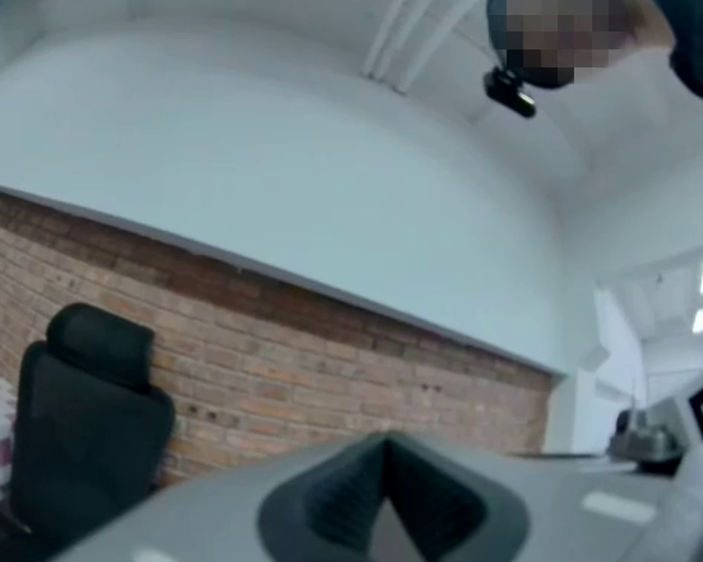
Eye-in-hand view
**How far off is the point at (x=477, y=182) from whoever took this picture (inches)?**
44.4 inches

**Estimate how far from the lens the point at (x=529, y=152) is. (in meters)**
1.438 meters

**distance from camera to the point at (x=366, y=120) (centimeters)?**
95.9 centimeters

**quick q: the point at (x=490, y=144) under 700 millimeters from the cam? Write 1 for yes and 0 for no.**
0

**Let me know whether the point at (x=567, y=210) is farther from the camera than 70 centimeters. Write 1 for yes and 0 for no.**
1

